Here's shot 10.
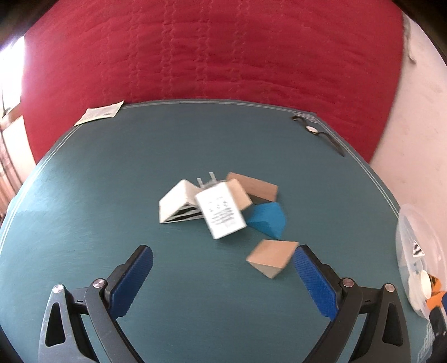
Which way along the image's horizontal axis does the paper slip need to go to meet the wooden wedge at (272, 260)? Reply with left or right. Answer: right
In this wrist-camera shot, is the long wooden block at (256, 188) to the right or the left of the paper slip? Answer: right
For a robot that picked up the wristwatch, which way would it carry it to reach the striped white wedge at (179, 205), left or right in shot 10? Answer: left
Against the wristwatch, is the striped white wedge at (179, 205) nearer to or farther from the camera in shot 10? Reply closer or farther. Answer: closer
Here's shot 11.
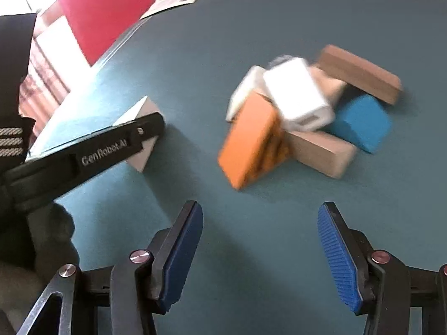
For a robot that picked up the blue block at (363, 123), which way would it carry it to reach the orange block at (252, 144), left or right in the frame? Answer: left
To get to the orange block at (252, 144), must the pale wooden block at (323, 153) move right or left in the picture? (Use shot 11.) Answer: left
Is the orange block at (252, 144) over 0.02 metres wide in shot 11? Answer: Yes.
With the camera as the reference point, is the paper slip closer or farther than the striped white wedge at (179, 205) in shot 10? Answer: farther
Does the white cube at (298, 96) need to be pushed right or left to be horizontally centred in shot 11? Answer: left
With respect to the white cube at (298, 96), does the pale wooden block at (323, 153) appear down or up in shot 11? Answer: down
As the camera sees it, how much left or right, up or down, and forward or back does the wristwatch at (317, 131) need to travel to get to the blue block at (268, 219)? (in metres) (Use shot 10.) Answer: left 0.188, down 0.181, back 0.203
